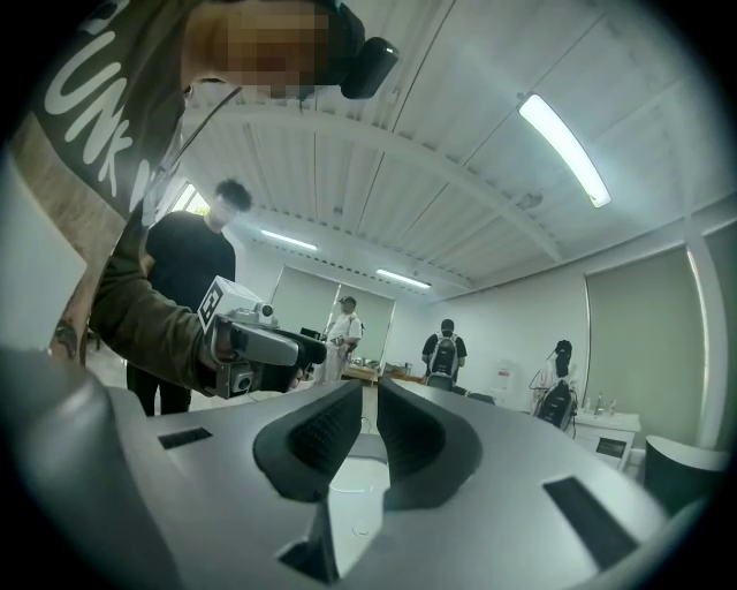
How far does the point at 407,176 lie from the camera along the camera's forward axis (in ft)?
5.566

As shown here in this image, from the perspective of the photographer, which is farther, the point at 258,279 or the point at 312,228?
the point at 258,279

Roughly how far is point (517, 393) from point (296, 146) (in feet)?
14.286

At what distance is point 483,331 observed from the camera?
3065mm

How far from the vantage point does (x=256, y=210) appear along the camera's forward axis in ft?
9.445

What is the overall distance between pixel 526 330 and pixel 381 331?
3531mm

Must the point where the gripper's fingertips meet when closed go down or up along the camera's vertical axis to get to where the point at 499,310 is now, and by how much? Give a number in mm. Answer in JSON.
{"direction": "down", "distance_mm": 263}

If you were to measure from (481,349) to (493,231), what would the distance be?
7.109 ft

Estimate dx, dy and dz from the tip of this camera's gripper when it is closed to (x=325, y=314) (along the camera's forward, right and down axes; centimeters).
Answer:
(453.5, -117.2, 49.3)

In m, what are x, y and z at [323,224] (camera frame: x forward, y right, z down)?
(3.036, -0.842, -1.291)

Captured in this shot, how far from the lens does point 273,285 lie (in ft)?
14.451

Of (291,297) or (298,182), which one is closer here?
(298,182)

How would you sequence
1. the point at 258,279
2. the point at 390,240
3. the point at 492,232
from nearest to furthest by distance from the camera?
the point at 492,232 → the point at 390,240 → the point at 258,279

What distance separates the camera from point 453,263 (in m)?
3.154

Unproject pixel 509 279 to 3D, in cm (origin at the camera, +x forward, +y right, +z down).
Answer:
(264.0, 254.4, -26.3)

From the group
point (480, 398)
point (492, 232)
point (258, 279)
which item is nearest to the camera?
point (480, 398)

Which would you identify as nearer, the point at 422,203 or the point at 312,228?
the point at 422,203

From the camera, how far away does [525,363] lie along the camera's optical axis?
2.010 m

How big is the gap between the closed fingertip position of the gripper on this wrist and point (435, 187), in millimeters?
2181

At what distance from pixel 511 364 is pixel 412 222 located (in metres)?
2.686

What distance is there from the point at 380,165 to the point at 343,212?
1.086 meters

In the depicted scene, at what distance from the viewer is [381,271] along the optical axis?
3.487m

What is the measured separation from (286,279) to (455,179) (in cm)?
455.9

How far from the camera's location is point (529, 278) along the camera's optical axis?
2.401 m

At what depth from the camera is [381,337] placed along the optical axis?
16.117ft

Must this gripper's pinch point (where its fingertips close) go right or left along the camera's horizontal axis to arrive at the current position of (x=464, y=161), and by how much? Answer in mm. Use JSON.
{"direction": "right", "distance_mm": 926}

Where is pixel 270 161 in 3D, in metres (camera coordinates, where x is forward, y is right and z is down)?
(1.765, -1.282, -1.719)
